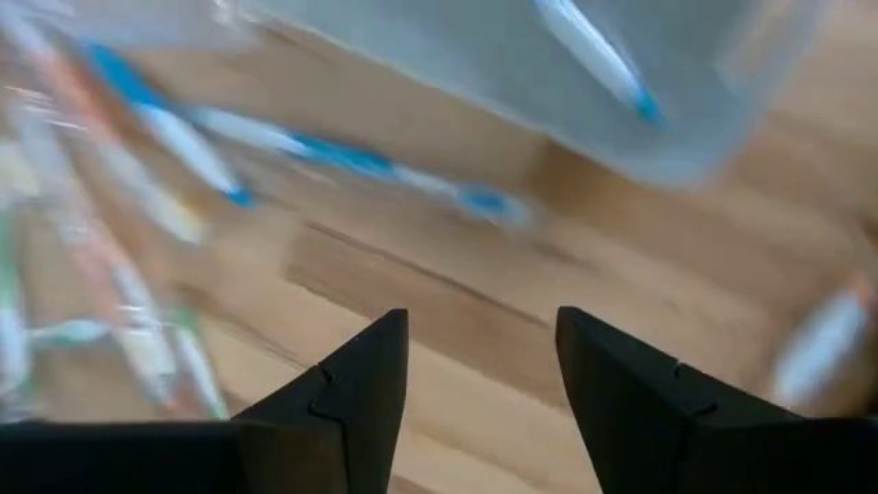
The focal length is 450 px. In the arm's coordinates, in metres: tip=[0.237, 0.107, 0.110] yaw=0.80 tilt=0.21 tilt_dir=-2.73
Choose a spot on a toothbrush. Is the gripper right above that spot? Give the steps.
Toothbrush: at (480, 199)
Spot straight below the gripper: (517, 218)
Error right in the image ≈ -0.019 m
Error up in the image ≈ 0.009 m
Image right, in the arm's axes = (cos(yaw), sin(yaw)) = (cos(0.80), sin(0.80)) = (0.697, 0.717)
Image up, in the arm's axes = (-sin(yaw), cos(yaw)) = (-0.717, 0.697)
Move = error right * image right + error up * image up = -0.019 * (0.697, 0.717) + 0.009 * (-0.717, 0.697) = (-0.020, -0.007) m
Goal = tip + move = (0.237, 0.107) + (-0.020, -0.007) = (0.217, 0.100) m
Distance to move = sqrt((-0.020)^2 + (-0.007)^2) = 0.021 m
Lined up (within 0.02 m)? 0.021 >= 0.02, so no
